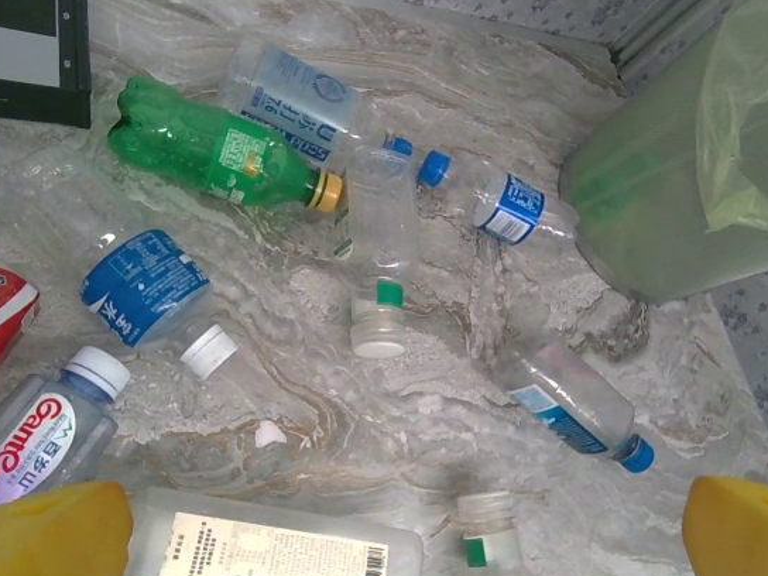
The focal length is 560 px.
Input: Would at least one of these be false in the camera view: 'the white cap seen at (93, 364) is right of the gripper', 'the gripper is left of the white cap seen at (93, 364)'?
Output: yes
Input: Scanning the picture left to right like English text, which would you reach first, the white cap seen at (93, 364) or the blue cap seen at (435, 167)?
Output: the white cap
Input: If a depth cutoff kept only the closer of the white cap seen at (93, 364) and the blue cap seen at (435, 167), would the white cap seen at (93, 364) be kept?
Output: yes
